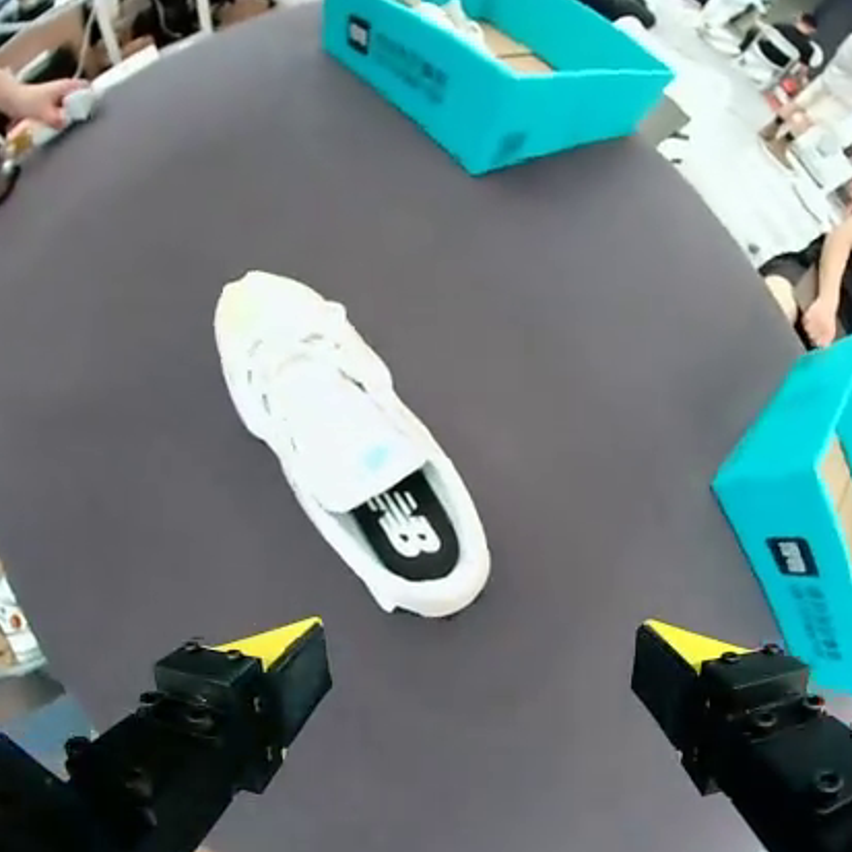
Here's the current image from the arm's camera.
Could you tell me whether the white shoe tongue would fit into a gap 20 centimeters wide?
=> Yes
